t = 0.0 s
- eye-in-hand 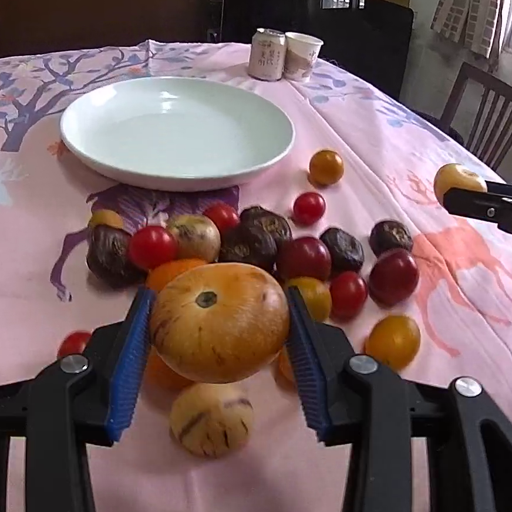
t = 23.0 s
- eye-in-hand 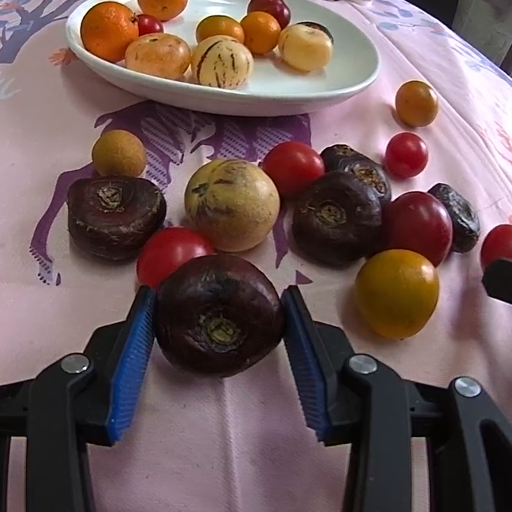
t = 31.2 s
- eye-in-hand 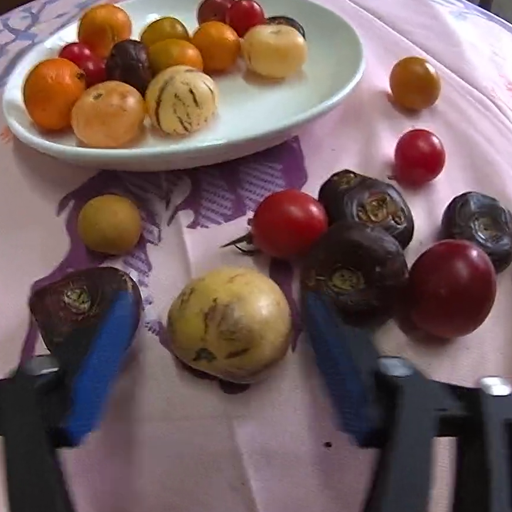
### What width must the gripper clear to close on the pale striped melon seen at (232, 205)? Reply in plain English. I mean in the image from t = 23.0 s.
The pale striped melon seen at (232, 205): about 3.9 cm.

